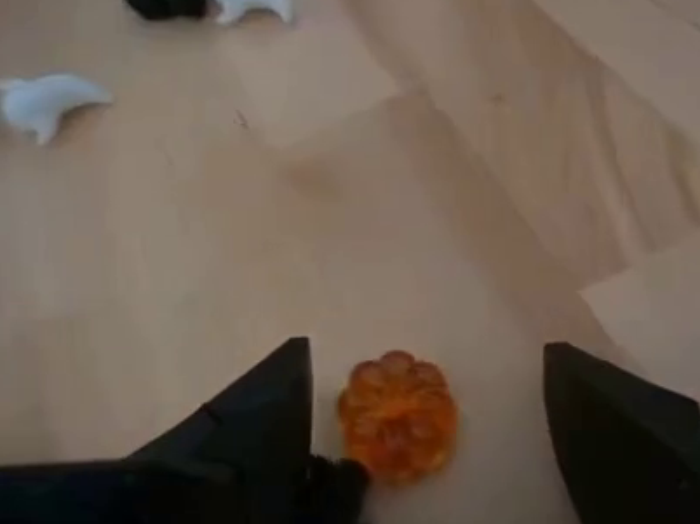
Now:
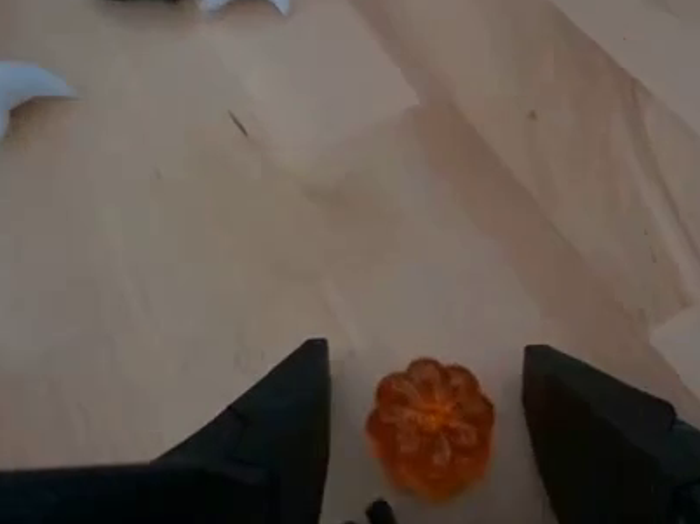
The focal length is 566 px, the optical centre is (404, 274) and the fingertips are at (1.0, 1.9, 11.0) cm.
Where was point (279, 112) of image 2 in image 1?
[275, 107]
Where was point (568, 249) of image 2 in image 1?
[520, 223]
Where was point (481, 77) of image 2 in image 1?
[454, 67]
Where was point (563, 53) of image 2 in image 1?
[531, 40]
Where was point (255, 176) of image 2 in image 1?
[250, 165]
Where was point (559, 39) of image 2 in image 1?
[529, 28]
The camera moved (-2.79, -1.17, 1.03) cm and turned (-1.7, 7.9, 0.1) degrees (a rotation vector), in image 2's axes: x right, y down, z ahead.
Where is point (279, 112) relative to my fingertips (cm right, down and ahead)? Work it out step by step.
In image 1: (275, 107)
Lens distortion: small
With the camera's turn undone = (275, 107) rotated by (1.7, -7.9, -0.1) degrees = (188, 81)
Disparity in x = 188 − 279 = -91 px
Pixels from centre = 188 − 404 = -216 px
Depth = (focal length × move right − pixels from centre × move ahead) ÷ disparity = (566 × (-2.79) − (-216) × 1.03) ÷ (-91) = (-1579.14 − (-222.48)) ÷ (-91) = -1356.66 ÷ (-91) = 14.9 cm
Right of the camera = (x − centre x) × depth ÷ focal length = (279 − 404) × 14.9 ÷ 566 = -3.3 cm
Down from the camera = (y − centre y) × depth ÷ focal length = (112 − 274) × 14.9 ÷ 566 = -4.3 cm
Offset = (right, down, depth) − fingertips = (-3.3, -4.3, 14.9) − (1.0, 1.9, 11.0) = (-4.3, -6.2, 3.9) cm
Between the fingers? no
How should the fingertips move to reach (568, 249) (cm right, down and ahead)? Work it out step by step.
In image 1: (520, 223)
Lens distortion: small
With the camera's turn undone = (520, 223) rotated by (1.7, -7.9, -0.1) degrees = (441, 207)
Disparity in x = 441 − 568 = -127 px
Pixels from centre = 441 − 404 = 37 px
Depth = (focal length × move right − pixels from centre × move ahead) ÷ disparity = (566 × (-2.79) − 37 × 1.03) ÷ (-127) = (-1579.14 − 38.11) ÷ (-127) = -1617.25 ÷ (-127) = 12.7 cm
Right of the camera = (x − centre x) × depth ÷ focal length = (568 − 404) × 12.7 ÷ 566 = 3.7 cm
Down from the camera = (y − centre y) × depth ÷ focal length = (249 − 274) × 12.7 ÷ 566 = -0.6 cm
Offset = (right, down, depth) − fingertips = (3.7, -0.6, 12.7) − (1.0, 1.9, 11.0) = (2.7, -2.5, 1.7) cm
Between the fingers? no
